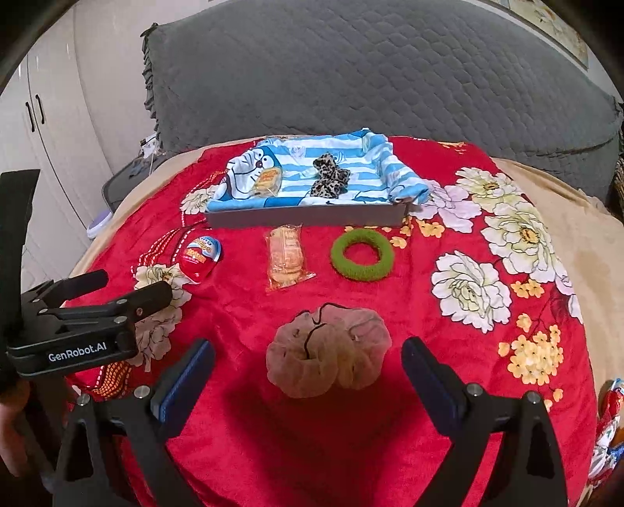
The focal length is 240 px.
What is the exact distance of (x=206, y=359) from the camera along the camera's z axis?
3.88 inches

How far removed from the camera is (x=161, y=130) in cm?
68.1

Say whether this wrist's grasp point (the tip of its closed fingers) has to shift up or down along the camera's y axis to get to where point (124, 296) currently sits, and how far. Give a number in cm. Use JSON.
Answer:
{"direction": "up", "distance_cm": 2.2}

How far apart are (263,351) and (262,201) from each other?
0.681 ft

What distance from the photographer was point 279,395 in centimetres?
18.8

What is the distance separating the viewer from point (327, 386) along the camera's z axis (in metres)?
0.163

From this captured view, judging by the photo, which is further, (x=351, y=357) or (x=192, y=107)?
(x=192, y=107)

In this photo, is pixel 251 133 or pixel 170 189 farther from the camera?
pixel 251 133

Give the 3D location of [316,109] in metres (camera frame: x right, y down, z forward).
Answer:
(0.019, -0.490, 0.599)

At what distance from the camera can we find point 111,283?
29.6 centimetres

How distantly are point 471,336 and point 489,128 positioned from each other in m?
0.731

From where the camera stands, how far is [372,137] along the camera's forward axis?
0.407m

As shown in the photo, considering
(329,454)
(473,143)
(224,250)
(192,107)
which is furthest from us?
(192,107)

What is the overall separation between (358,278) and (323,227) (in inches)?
4.40

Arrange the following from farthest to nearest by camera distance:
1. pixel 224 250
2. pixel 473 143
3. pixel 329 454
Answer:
pixel 473 143 > pixel 224 250 > pixel 329 454

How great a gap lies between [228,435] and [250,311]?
13.2 cm

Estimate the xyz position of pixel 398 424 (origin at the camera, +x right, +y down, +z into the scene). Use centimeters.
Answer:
(7.1, 12.3, 15.5)

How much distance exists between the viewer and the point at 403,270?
0.260 metres

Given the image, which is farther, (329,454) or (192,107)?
(192,107)

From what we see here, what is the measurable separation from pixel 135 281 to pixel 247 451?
29.9cm

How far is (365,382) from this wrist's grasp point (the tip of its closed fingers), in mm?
73

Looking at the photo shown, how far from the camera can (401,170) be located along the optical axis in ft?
1.055

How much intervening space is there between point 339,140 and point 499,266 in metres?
0.390

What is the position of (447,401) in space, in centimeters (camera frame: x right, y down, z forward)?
(4.8, 4.5, 6.5)

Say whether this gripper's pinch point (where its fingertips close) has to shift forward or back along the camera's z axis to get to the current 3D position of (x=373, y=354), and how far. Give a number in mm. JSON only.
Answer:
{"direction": "forward", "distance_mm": 49}

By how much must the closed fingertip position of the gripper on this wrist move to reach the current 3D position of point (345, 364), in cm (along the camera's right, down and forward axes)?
(2.5, 3.1, 3.5)

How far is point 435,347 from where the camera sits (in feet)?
0.641
